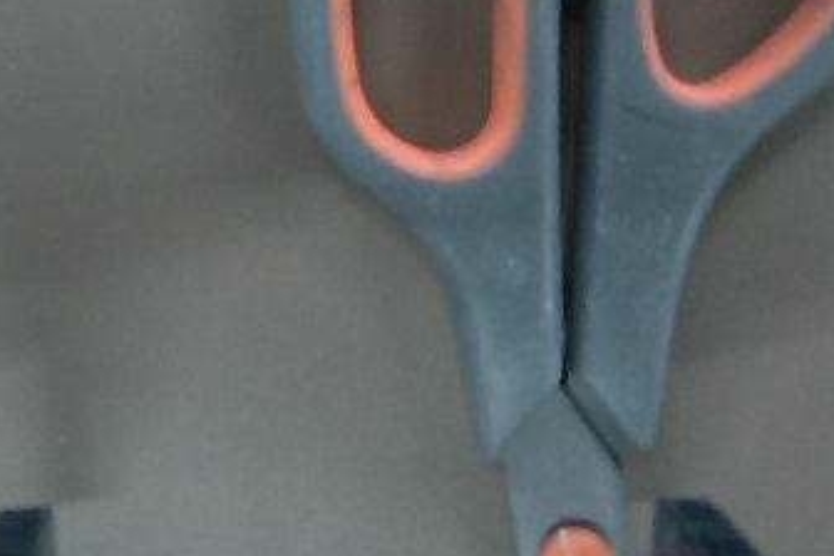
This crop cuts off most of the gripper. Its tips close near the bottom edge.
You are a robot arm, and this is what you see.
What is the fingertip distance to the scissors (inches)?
Approximately 1.6 in.

